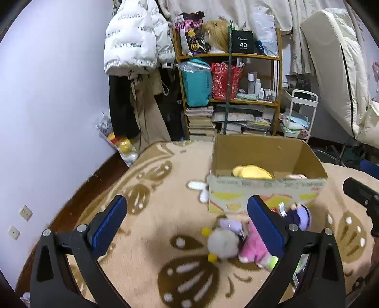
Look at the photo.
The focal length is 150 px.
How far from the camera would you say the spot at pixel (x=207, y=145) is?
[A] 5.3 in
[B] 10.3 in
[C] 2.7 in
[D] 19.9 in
[D] 19.9 in
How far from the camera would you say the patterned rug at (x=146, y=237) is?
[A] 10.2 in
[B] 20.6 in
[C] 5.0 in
[A] 10.2 in
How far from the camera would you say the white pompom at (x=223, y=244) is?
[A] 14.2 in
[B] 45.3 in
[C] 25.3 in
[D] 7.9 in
[D] 7.9 in
